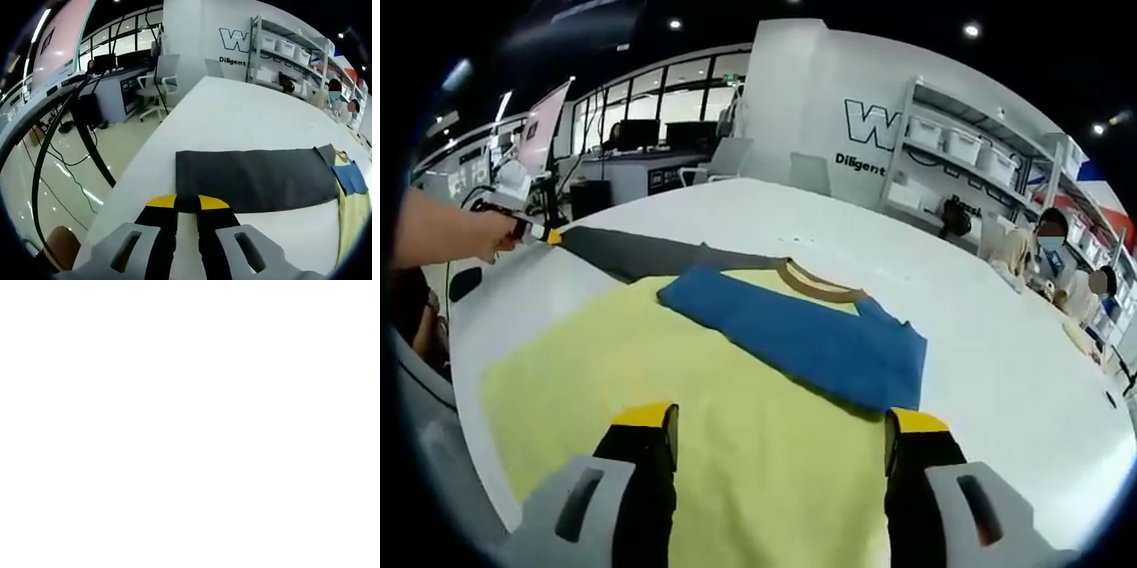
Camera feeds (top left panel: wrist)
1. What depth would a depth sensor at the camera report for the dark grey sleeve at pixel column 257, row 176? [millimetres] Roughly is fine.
143 mm
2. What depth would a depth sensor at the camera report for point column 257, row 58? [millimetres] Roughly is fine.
1345 mm
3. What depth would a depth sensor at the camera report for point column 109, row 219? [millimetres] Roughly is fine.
97 mm
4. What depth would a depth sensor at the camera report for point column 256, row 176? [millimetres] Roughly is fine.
144 mm
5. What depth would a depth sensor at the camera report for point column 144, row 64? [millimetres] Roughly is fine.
1896 mm
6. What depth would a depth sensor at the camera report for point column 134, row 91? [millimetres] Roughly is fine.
1742 mm
